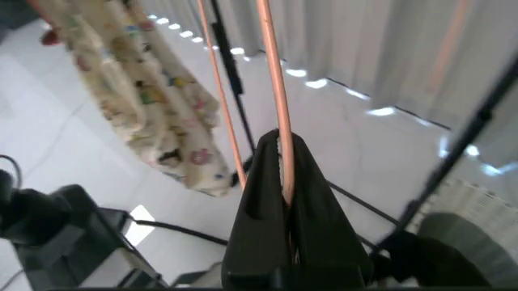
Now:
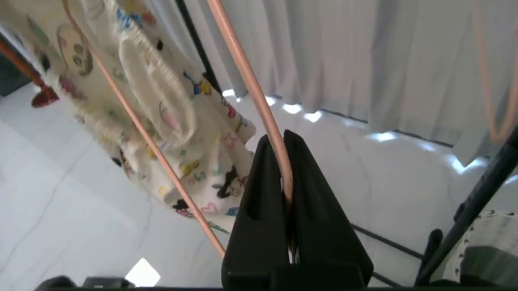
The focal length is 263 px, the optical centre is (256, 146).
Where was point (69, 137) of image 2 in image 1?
[77, 78]
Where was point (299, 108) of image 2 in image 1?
[303, 73]
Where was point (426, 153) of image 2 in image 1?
[421, 132]
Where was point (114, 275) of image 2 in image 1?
[118, 208]
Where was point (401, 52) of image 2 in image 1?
[413, 26]
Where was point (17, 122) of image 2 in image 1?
[26, 58]
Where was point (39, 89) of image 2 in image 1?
[48, 26]
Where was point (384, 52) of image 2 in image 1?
[396, 24]
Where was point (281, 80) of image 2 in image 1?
[291, 43]
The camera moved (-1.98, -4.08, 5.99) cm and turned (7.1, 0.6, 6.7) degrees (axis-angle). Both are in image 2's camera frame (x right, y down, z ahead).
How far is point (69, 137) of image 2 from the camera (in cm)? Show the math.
Match in image 1: (77, 78)
Lens distortion: small
Without the rotation = (77, 78) rotated by (-7.1, -0.6, -6.7) degrees = (72, 132)
Disparity in y = 132 - 137 = -5 px, too small to triangulate
Depth by eye: about 202.6 cm
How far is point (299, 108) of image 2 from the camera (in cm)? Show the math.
Match in image 1: (303, 73)
Lens distortion: small
Without the rotation = (303, 73) rotated by (-7.1, -0.6, -6.7) degrees = (292, 102)
Disparity in x = 292 - 299 = -7 px, too small to triangulate
Depth by eye: about 166.0 cm
